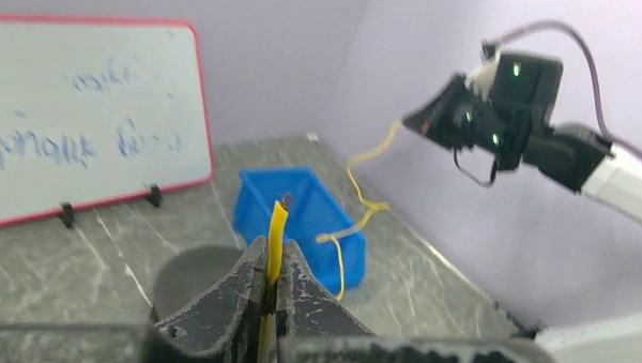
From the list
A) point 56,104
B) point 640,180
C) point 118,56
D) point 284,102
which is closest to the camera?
point 640,180

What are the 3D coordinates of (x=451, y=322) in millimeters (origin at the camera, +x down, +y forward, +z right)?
(260, 856, 238)

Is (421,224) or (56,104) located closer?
(56,104)

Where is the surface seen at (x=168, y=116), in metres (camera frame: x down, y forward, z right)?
(-0.120, 0.835, -0.280)

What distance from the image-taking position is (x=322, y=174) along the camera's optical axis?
1124mm

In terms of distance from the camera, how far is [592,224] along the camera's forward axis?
0.85 m

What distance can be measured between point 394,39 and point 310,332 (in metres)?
1.07

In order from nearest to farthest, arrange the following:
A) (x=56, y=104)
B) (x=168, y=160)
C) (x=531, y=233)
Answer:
1. (x=56, y=104)
2. (x=168, y=160)
3. (x=531, y=233)

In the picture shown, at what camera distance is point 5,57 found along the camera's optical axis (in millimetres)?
653

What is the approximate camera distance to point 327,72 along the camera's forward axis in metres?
1.17

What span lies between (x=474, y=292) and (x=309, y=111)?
1.958 ft

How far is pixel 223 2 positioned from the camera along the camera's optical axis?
87.2cm

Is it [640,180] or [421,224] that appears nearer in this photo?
[640,180]

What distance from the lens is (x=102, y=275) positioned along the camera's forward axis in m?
0.68

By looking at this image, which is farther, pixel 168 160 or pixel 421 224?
pixel 421 224

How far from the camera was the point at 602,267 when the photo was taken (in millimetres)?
845

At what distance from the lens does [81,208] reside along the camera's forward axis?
768 mm

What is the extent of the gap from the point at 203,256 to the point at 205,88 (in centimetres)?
41.6

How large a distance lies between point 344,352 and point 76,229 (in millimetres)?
804

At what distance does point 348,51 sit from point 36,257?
0.83 m

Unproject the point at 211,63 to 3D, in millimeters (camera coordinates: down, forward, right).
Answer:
(-239, 933, -224)

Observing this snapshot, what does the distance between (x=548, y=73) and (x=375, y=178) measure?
668 millimetres

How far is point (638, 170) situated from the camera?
0.50 metres
